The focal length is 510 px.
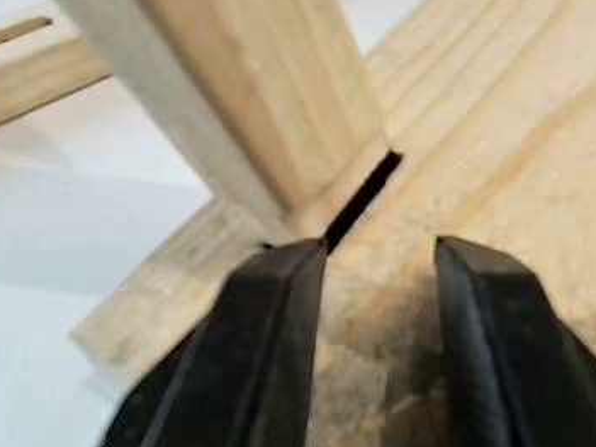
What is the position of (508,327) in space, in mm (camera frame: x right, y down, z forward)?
(27, 13, 63)

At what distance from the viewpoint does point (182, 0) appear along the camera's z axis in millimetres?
79

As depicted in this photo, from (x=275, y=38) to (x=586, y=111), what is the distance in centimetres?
8.4

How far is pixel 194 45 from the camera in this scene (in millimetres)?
81

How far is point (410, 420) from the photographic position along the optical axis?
3.36 inches

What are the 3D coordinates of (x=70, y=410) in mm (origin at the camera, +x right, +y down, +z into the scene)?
(-53, 44, 129)

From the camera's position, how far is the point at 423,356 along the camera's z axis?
93 mm

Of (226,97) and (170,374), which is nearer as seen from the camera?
(170,374)

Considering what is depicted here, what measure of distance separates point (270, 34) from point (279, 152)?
2.1 cm

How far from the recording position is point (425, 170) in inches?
4.83

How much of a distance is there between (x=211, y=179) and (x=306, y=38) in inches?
1.35

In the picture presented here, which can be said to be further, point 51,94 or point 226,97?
point 51,94

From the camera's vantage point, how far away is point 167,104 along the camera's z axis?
93 millimetres

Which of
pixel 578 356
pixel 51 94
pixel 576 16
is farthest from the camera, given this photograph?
pixel 51 94

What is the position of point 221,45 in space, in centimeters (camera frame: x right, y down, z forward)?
(-1.2, -2.8, 8.5)

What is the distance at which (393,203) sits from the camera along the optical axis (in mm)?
118

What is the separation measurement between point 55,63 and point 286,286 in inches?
7.55

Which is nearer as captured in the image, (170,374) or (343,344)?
(170,374)

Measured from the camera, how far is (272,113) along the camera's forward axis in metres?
0.096

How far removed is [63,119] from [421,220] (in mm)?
165

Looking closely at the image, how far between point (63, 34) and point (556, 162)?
20.1cm

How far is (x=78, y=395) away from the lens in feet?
0.432

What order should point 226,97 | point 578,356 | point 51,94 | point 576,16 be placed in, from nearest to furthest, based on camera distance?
point 578,356
point 226,97
point 576,16
point 51,94
